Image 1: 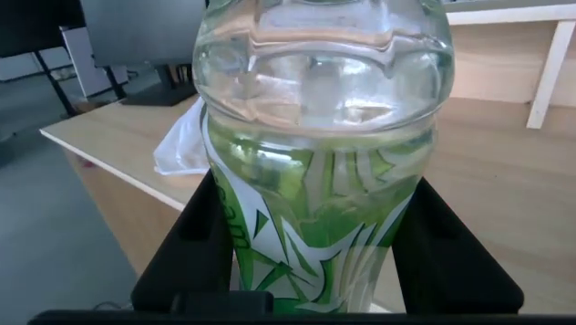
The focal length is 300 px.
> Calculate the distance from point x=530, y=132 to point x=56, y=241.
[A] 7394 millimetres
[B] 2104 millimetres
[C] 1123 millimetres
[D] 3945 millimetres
B
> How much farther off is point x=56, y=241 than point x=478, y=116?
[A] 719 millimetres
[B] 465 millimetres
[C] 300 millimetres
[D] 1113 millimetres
D
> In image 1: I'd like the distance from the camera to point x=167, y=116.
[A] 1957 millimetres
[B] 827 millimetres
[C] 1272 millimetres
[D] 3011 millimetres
B
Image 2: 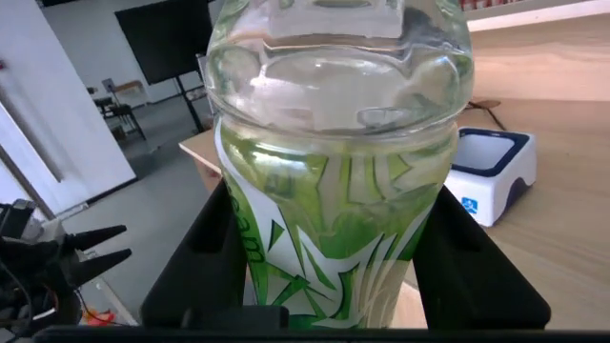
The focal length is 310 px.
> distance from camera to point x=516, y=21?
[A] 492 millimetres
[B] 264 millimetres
A
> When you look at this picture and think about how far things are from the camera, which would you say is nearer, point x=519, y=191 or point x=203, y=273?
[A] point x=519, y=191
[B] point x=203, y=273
B
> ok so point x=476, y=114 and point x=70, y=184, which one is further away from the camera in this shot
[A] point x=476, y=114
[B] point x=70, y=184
B
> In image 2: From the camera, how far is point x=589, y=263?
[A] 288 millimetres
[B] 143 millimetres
A
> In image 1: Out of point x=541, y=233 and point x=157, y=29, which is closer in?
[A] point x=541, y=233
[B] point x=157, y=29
A
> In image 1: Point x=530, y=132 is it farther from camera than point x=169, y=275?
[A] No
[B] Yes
B
